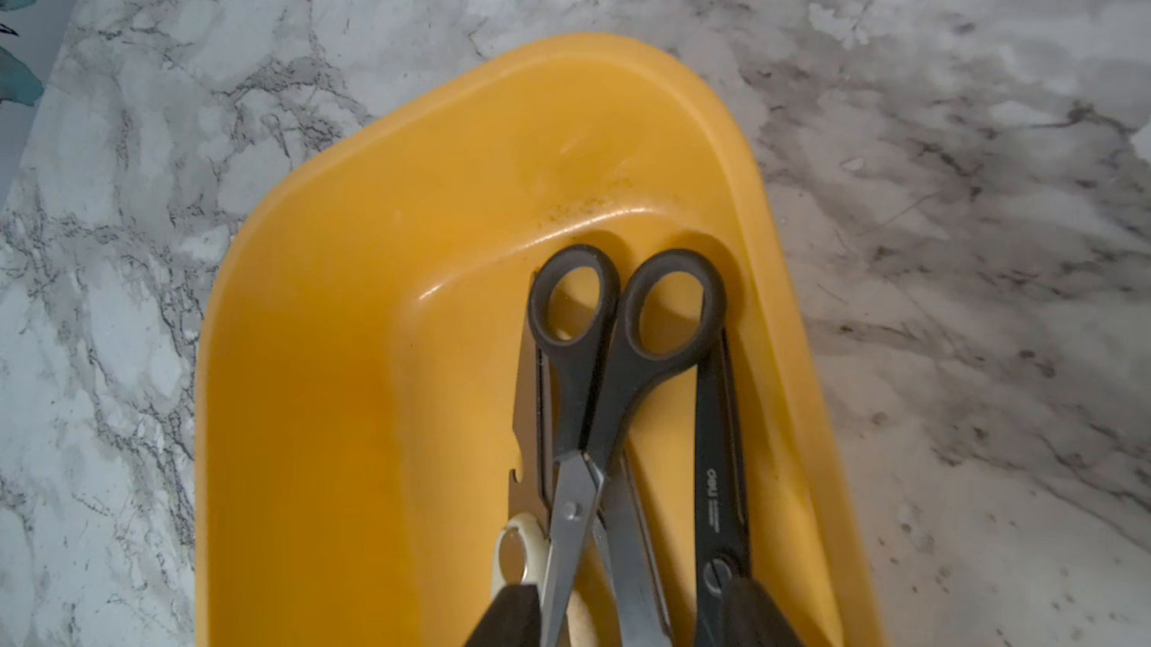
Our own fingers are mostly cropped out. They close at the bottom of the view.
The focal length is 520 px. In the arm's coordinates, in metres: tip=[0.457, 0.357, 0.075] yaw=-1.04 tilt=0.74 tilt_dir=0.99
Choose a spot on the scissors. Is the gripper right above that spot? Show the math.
Scissors: at (604, 367)
Spot straight below the gripper: (684, 559)
Error right in the picture ≈ -0.023 m
Error up in the picture ≈ 0.050 m
Picture right, in the arm's axes = (cos(yaw), sin(yaw)) = (cos(-1.04), sin(-1.04)) = (0.506, -0.862)
Picture up, in the arm's axes = (-sin(yaw), cos(yaw)) = (0.862, 0.506)
Move = error right × picture right + error up × picture up = -0.023 × (0.506, -0.862) + 0.050 × (0.862, 0.506) = (0.031, 0.045) m
Goal = tip + move = (0.457, 0.357) + (0.031, 0.045) = (0.488, 0.402) m
Length of the move = √(0.031² + 0.045²) = 0.055 m
Lined up (within 0.02 m)? 0.055 ≥ 0.02, so no
